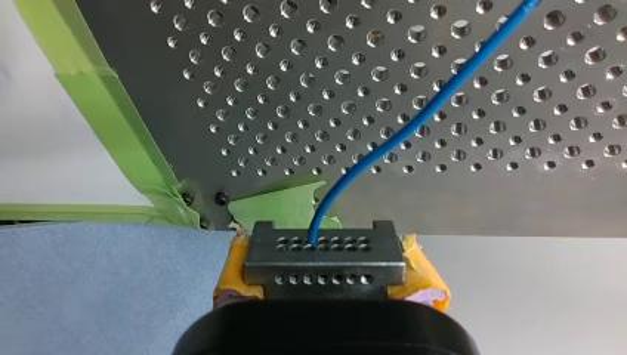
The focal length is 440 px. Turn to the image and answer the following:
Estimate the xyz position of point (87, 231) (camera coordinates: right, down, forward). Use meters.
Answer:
(-0.218, 0.040, 0.428)

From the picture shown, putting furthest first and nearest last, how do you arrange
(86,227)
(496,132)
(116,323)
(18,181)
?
(116,323) → (86,227) → (18,181) → (496,132)

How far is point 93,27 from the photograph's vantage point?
25.2 cm

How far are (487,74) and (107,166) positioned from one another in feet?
0.92

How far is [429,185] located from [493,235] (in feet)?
0.22

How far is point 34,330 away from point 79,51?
410 mm

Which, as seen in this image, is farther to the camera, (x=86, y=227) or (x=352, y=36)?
(x=86, y=227)

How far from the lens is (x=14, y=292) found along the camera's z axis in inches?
19.41

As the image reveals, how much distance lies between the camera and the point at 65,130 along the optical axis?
0.32m

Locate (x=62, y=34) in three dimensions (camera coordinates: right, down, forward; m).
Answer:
(-0.147, -0.091, 0.260)

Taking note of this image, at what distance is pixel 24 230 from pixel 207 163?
0.25 m

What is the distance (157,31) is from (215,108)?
0.06 meters

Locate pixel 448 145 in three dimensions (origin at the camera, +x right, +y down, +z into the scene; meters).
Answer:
(0.080, -0.027, 0.268)

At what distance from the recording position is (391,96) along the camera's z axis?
0.817 ft

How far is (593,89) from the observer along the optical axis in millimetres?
225

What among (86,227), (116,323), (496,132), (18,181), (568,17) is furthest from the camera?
(116,323)

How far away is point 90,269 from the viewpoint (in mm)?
463

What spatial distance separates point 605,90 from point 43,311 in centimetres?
56.8

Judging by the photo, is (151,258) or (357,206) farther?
(151,258)

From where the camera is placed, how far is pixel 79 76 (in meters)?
0.28

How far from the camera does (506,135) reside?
0.834ft

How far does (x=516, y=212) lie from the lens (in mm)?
298

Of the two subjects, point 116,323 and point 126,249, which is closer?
point 126,249
